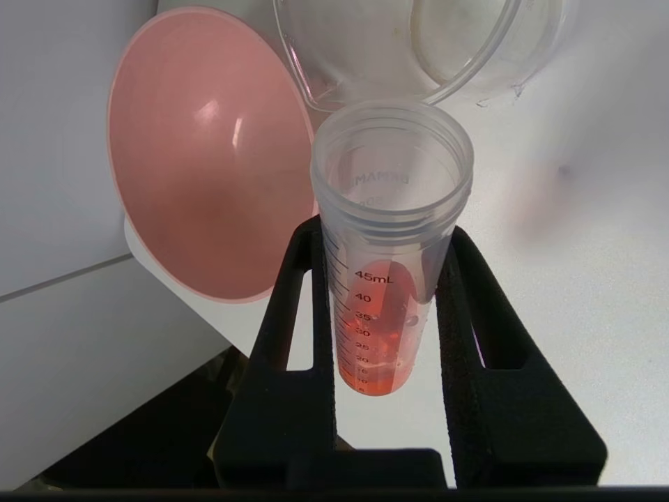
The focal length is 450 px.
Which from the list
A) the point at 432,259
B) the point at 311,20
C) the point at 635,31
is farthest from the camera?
the point at 635,31

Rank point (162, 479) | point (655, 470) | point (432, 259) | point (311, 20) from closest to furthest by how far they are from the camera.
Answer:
point (432, 259) → point (311, 20) → point (655, 470) → point (162, 479)

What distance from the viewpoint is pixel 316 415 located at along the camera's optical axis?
72mm

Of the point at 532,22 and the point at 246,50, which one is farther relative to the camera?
the point at 246,50

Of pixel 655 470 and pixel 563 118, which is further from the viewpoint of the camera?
pixel 655 470

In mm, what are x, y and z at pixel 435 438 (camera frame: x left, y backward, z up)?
(-69, -302, -127)

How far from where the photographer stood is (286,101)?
26.6 centimetres

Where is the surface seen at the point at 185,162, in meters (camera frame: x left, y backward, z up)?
(0.096, -0.290, 0.057)

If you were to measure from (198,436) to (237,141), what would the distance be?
2.871ft

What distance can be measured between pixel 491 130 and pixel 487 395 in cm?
18.2

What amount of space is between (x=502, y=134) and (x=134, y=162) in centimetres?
21.2

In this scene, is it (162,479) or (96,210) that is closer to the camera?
(96,210)

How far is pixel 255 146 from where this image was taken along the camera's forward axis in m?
0.291

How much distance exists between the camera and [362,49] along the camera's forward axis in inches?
9.65

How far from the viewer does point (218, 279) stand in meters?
0.265

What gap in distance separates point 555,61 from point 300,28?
0.123 m

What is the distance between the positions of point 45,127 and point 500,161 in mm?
288

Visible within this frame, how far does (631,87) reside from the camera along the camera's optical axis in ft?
0.622

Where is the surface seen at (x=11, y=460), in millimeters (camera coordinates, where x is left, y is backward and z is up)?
(337, -473, -219)

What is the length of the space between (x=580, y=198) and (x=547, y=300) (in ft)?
0.186

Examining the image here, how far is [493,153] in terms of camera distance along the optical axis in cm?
22.7

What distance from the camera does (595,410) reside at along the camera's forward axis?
239 millimetres

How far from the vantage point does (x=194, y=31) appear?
0.737ft
